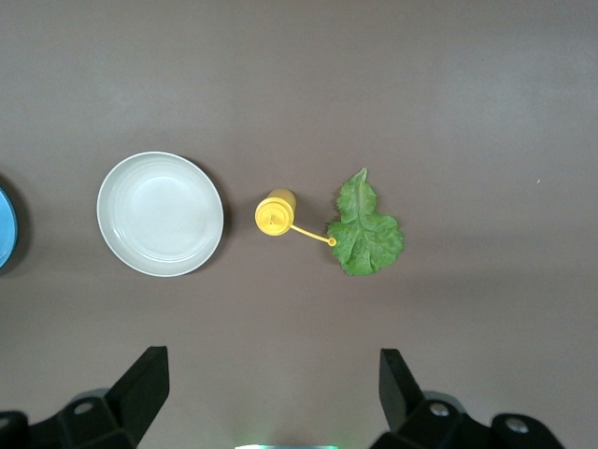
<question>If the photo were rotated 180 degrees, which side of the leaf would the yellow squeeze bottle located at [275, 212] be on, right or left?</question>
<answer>right</answer>
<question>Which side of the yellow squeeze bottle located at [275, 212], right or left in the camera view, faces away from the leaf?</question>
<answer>left</answer>
